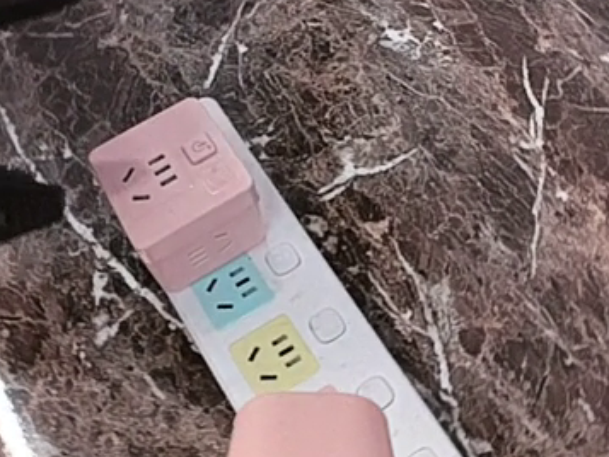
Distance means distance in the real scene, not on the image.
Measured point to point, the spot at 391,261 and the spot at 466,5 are twenty-two centimetres apart.
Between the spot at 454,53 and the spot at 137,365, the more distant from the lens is the spot at 454,53.
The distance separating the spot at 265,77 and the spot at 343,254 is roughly fourteen centimetres.
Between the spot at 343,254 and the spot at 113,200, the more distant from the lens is the spot at 343,254.
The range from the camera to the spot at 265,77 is thirty-nine centimetres.
